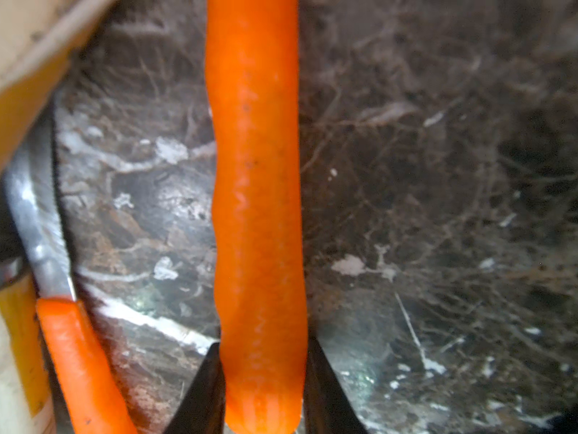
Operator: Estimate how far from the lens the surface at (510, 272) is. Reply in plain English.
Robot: Around 83 mm.
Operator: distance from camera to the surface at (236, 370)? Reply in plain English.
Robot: Maybe 72 mm.
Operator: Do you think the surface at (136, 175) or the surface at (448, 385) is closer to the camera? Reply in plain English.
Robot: The surface at (136, 175).
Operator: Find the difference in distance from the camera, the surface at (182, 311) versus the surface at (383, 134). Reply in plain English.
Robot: Close to 25 mm.
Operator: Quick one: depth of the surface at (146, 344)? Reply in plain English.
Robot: 98 mm or so.
